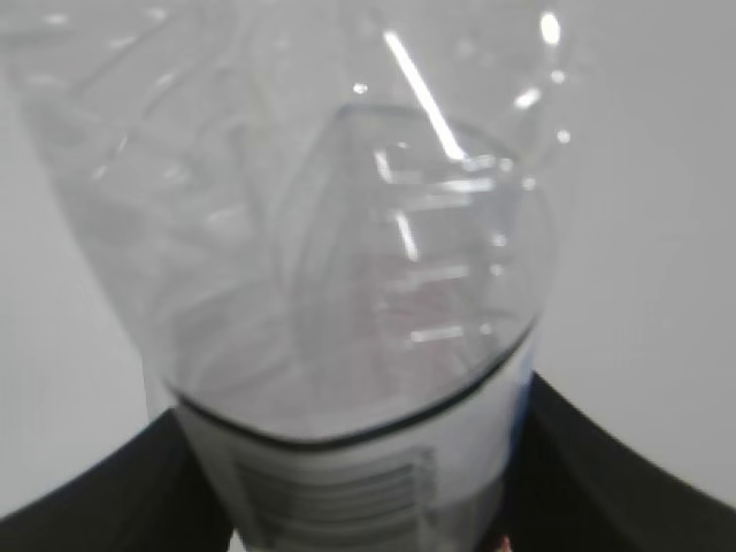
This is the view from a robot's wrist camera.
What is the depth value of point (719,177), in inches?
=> 12.6 in.
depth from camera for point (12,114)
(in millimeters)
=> 332 mm.
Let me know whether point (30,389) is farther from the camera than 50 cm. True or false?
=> False.
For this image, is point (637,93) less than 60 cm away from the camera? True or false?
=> True.
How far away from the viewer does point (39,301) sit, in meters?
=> 0.332 m.
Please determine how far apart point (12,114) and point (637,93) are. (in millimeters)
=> 370 mm.
